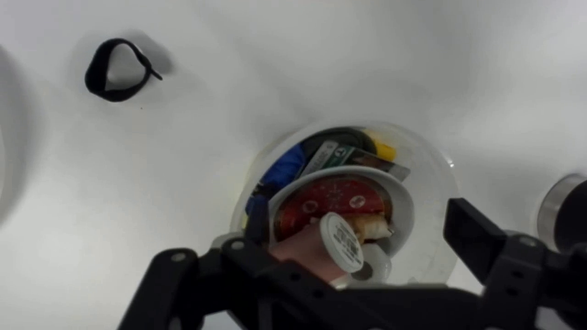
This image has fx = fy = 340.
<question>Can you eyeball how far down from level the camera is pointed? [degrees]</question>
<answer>70</answer>
